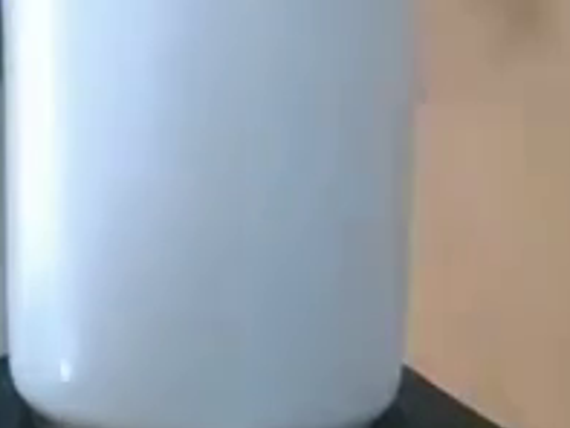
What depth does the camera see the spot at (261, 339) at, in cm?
7.6 centimetres
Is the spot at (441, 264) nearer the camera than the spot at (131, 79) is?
No
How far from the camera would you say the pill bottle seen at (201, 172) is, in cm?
7.4 centimetres
